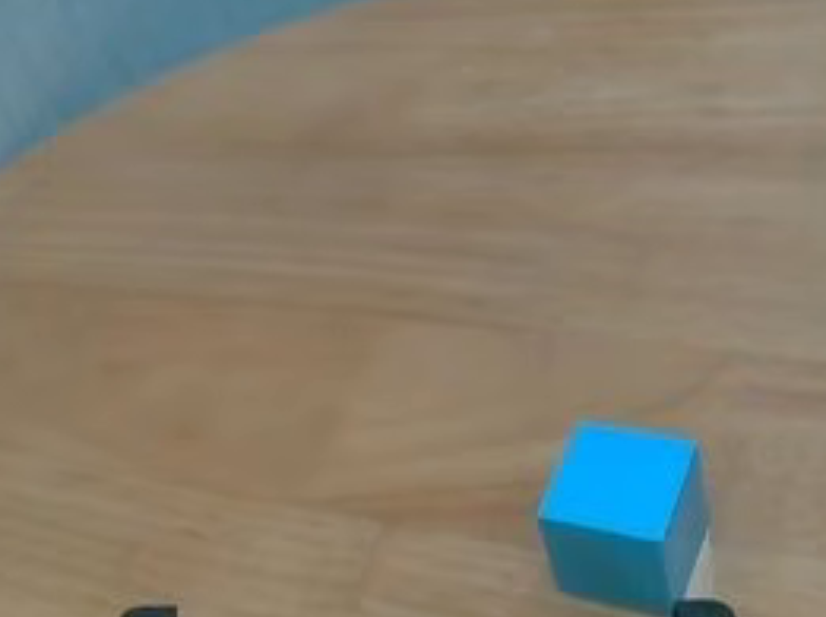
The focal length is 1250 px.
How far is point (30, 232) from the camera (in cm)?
49.6
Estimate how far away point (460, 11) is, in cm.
52.8
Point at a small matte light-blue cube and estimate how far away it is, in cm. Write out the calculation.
Pixel: (625, 517)
Edge pixels: (604, 599), (645, 433)
Apparent span = sqrt((645 - 604)^2 + (599 - 433)^2) = 171 px
Physical span ≈ 4.1 cm
Distance = focal length * physical span / apparent span = 1250 * 4.1 / 171 = 30.0 cm
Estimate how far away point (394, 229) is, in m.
0.431
